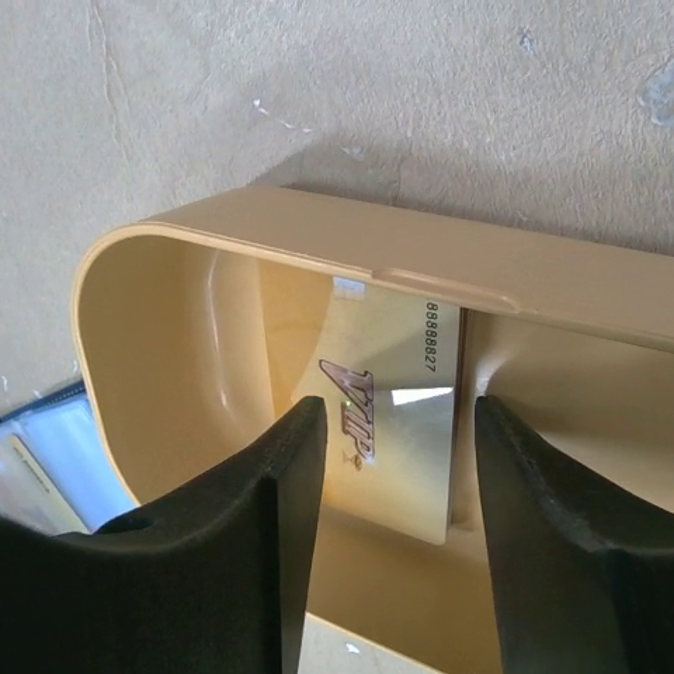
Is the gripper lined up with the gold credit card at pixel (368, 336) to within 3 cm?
yes
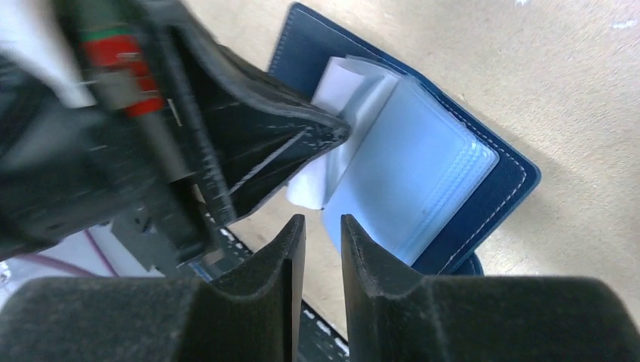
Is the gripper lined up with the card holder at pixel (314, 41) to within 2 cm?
no
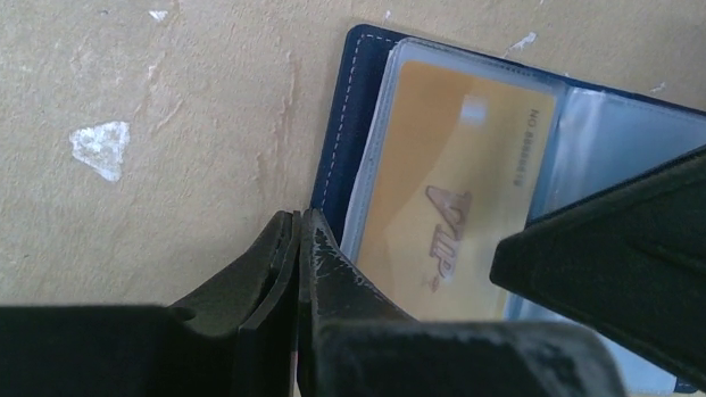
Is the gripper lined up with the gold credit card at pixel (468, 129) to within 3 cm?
no
